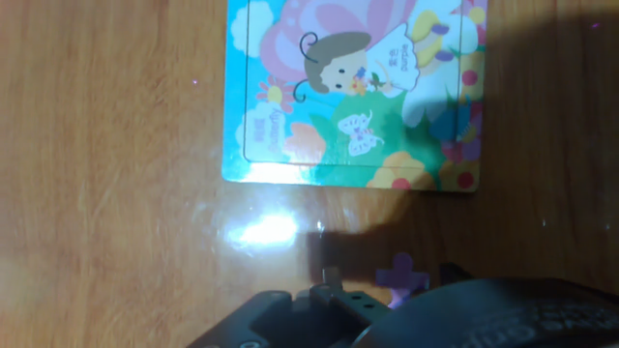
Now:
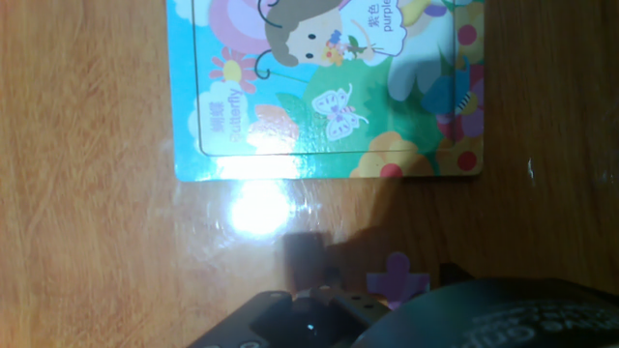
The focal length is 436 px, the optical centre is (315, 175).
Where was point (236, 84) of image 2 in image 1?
[277, 105]
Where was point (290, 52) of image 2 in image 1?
[323, 82]
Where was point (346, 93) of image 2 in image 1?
[367, 118]
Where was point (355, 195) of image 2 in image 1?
[370, 203]
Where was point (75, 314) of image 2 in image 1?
[126, 287]
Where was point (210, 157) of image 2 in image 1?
[251, 162]
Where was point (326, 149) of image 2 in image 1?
[347, 162]
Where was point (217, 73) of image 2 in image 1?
[262, 95]
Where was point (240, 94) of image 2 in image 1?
[279, 113]
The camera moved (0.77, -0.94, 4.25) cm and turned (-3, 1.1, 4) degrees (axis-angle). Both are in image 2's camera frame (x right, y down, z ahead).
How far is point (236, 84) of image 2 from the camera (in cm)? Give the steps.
In image 1: (277, 105)
Lens distortion: small
With the camera's turn undone = (277, 105) rotated by (3, -1.1, -4) degrees = (262, 84)
Disparity in x = 262 − 236 = 26 px
Pixels from centre = 262 − 315 = -53 px
Depth = (focal length × move right − pixels from centre × move ahead) ÷ disparity = (436 × 0.77 − (-53) × 4.25) ÷ 26 = (335.72 − (-225.25)) ÷ 26 = 560.97 ÷ 26 = 21.6 cm
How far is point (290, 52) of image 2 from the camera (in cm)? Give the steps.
In image 1: (323, 82)
Lens distortion: small
With the camera's turn undone = (323, 82) rotated by (3, -1.1, -4) degrees = (307, 58)
Disparity in x = 307 − 290 = 17 px
Pixels from centre = 307 − 315 = -8 px
Depth = (focal length × move right − pixels from centre × move ahead) ÷ disparity = (436 × 0.77 − (-8) × 4.25) ÷ 17 = (335.72 − (-34)) ÷ 17 = 369.72 ÷ 17 = 21.7 cm
